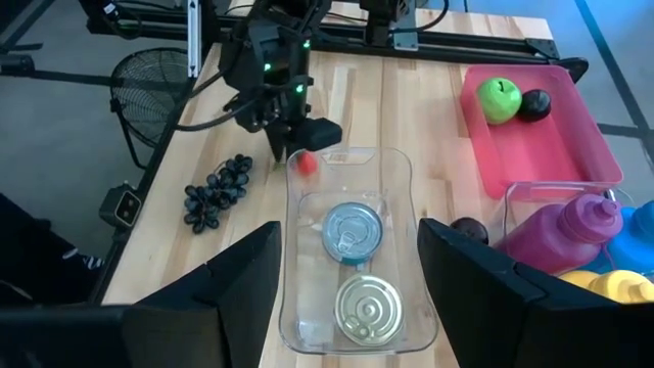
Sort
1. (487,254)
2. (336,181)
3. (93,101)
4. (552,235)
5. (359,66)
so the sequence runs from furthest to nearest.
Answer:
1. (93,101)
2. (359,66)
3. (336,181)
4. (552,235)
5. (487,254)

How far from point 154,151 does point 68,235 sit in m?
1.152

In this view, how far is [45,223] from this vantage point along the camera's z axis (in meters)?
1.393

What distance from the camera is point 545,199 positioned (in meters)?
0.511

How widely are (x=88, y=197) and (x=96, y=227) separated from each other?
164 millimetres

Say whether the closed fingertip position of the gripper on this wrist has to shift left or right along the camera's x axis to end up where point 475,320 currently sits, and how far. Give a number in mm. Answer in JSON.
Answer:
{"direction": "right", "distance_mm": 23}

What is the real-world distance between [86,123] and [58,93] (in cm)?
30.7

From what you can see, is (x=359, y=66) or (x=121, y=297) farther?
(x=359, y=66)

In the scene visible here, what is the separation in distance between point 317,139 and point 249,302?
37.1 cm

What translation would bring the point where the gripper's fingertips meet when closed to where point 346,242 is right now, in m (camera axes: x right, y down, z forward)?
(0.019, 0.066, 0.355)

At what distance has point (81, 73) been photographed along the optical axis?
186.5cm

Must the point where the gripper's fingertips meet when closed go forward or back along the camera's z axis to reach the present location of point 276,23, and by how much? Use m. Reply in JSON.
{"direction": "forward", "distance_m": 0.273}

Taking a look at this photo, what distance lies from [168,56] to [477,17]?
3.116ft

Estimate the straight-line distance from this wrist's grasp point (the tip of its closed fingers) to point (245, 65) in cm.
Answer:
32.1

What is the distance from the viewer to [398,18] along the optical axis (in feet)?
2.189

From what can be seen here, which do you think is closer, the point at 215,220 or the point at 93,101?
the point at 215,220

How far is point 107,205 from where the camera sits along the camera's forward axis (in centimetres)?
46.2

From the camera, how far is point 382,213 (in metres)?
0.527

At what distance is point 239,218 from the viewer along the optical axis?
0.515m

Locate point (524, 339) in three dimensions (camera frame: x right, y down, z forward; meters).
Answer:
(0.036, 0.028, 0.059)

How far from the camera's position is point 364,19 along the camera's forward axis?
2.515 ft

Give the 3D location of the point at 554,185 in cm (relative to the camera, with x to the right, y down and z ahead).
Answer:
(31.1, 0.4, 44.7)

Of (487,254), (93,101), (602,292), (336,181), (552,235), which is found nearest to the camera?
(487,254)

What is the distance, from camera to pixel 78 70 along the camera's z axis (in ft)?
6.164

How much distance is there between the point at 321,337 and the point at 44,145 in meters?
1.843

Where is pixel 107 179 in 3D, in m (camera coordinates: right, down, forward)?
(-1.003, -0.013, 1.515)

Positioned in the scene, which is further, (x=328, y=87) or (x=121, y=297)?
(x=328, y=87)
